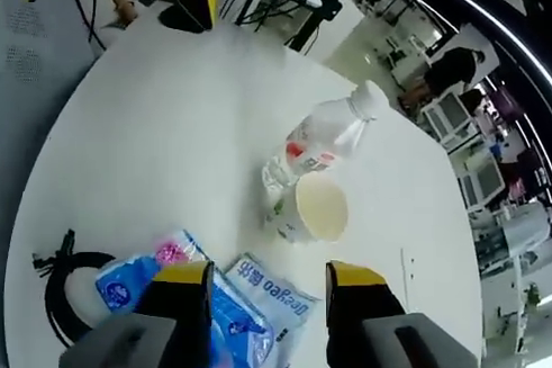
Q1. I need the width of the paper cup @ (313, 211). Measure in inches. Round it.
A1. 3

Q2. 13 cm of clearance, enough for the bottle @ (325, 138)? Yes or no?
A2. Yes.

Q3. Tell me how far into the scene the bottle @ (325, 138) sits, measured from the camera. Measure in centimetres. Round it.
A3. 22

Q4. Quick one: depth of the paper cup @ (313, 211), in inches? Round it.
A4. 8

